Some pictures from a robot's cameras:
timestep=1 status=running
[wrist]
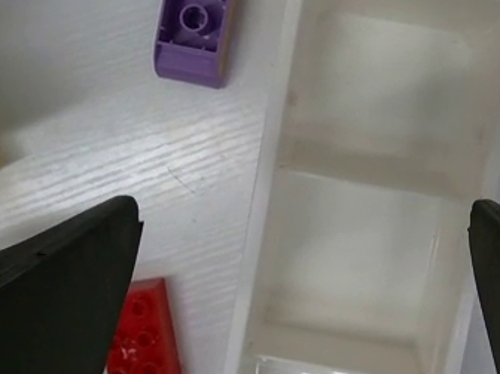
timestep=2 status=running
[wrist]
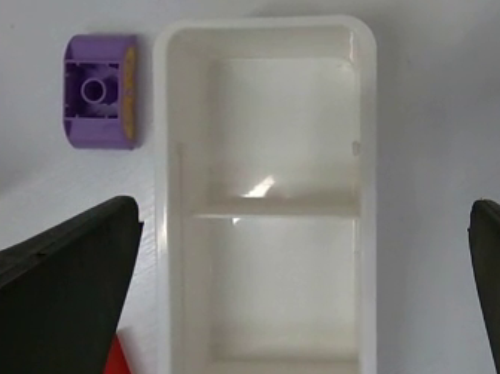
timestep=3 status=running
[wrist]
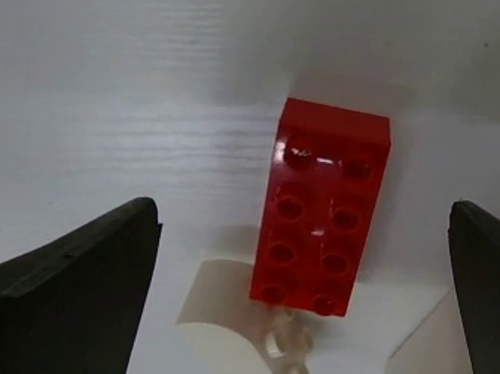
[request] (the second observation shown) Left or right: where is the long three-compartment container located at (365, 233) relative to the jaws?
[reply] right
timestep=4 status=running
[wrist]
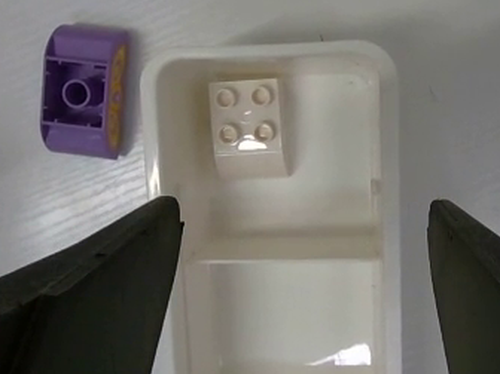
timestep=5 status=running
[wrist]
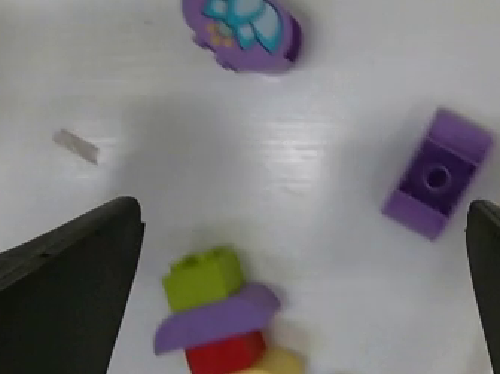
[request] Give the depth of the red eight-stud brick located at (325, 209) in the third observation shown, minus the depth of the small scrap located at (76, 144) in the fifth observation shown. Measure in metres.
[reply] -0.169
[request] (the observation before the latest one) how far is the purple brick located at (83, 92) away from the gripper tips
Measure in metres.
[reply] 0.172
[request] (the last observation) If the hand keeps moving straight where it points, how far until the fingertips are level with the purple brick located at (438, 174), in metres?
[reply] 0.091
